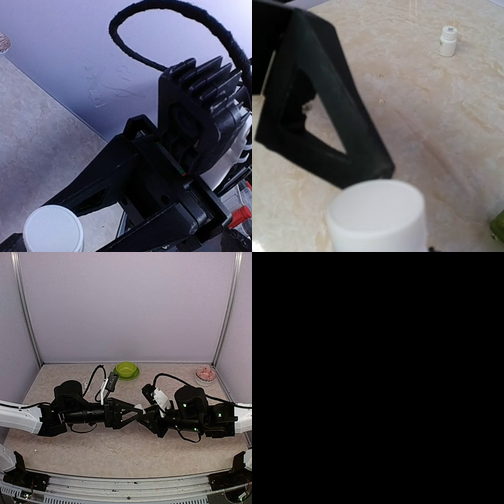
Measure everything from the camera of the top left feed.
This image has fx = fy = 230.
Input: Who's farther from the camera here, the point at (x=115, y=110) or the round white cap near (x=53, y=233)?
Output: The point at (x=115, y=110)
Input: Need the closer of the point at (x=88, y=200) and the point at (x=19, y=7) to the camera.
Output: The point at (x=88, y=200)
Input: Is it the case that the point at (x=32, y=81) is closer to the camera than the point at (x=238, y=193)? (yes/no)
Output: Yes
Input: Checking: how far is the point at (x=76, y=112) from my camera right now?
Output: 72.7 centimeters
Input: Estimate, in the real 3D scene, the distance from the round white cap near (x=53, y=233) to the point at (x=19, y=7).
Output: 74.8 centimeters
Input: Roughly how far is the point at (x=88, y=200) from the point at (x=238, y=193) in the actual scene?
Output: 79.6 centimeters
